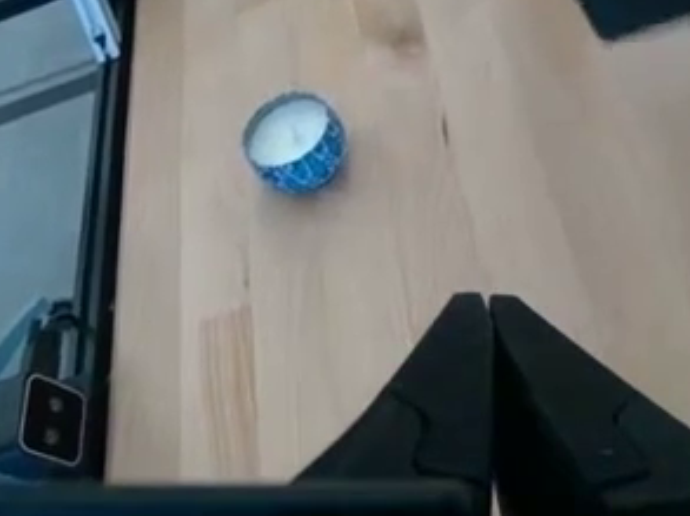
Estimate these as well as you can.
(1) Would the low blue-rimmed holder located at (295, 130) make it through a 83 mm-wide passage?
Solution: Yes.
